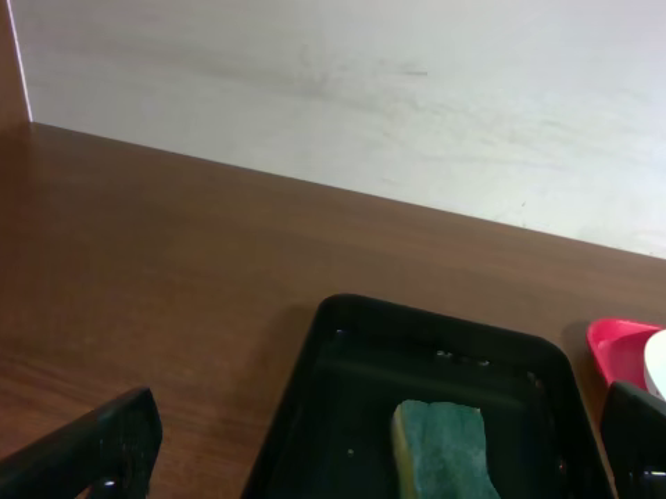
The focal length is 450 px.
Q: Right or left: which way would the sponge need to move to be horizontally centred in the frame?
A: Left
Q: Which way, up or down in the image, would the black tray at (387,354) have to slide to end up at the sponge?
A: Down
